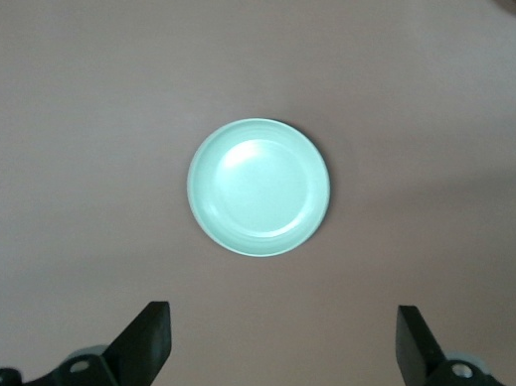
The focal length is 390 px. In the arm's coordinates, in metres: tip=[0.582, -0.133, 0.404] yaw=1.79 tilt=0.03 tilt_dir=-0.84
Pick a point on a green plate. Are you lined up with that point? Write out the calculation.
Green plate: pixel (258, 186)
Going straight down, the gripper lands at: (307, 193)
Error right in the picture ≈ -0.073 m
Error up in the picture ≈ 0.012 m
Picture right, in the arm's axes = (cos(yaw), sin(yaw)) = (cos(1.79), sin(1.79)) = (-0.217, 0.976)
Picture up, in the arm's axes = (-sin(yaw), cos(yaw)) = (-0.976, -0.217)
Move = error right · picture right + error up · picture up = -0.073 · (-0.217, 0.976) + 0.012 · (-0.976, -0.217) = (0.004, -0.074) m
Goal = tip + move = (0.582, -0.133) + (0.004, -0.074) = (0.586, -0.207) m
Length of the move = √(0.004² + (-0.074)²) = 0.074 m
Lined up (within 0.02 m)? 0.074 ≥ 0.02, so no
